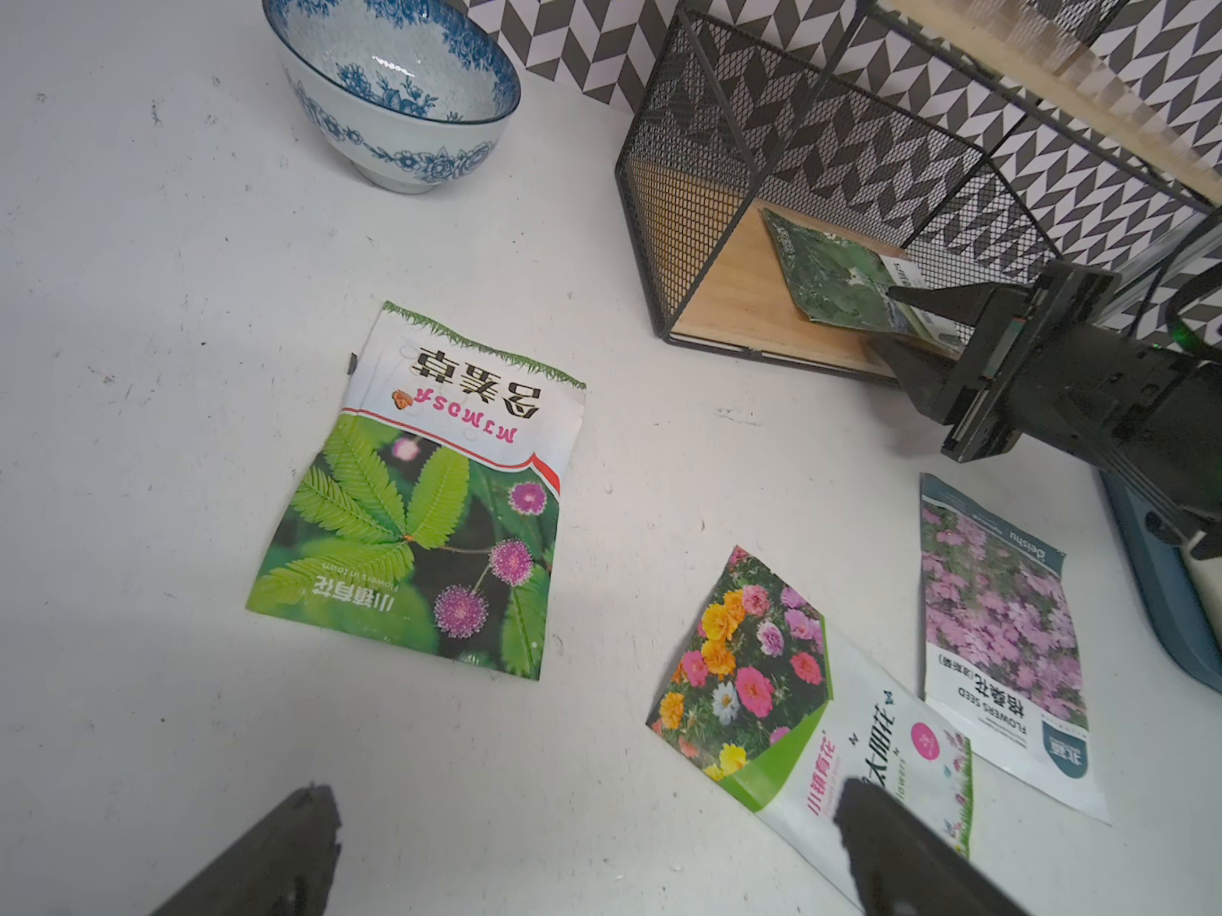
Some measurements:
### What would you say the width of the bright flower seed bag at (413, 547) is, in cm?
10 cm.

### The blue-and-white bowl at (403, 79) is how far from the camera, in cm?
30 cm.

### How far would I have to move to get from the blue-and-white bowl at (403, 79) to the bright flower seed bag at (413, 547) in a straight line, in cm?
26 cm.

